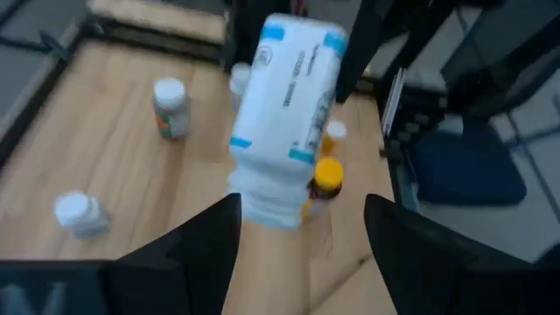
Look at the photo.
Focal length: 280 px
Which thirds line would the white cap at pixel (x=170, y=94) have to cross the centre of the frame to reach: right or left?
Right
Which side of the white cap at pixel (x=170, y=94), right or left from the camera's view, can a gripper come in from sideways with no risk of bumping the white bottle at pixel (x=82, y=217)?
Right
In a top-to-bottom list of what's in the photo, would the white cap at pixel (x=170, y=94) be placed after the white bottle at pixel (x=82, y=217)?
No
